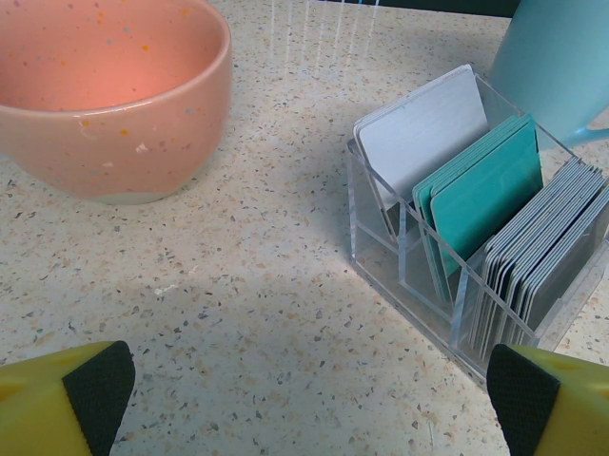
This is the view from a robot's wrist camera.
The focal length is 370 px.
Depth estimate for the credit cards seen at (485, 199), please. Give it in cm. Answer: Approximately 15.9 cm.
Tell me how far into the scene point (39, 390) sits, measured from the camera. Give it in cm. Answer: Around 6.5 cm.
Distance of the pink bowl seen at (109, 95) from the lens? Give it in cm. Answer: Close to 21.7 cm.
In the actual world, the credit cards seen at (485, 199) is how far from the pink bowl seen at (109, 95)? Give it in cm. Answer: Estimated: 21.3 cm.
Could you estimate how far point (15, 91) is from the camera? Give it in cm. Answer: 18.3 cm from the camera.
At what distance from the camera does point (186, 439) appear? Give it in cm. Answer: The camera is 13.9 cm from point (186, 439).
Now find how far point (98, 332) is from point (154, 329). Give it in cm. Answer: Roughly 2.4 cm in a straight line.
Estimate how far from the lens point (154, 329) is. Give it in cm. Answer: About 16.3 cm.
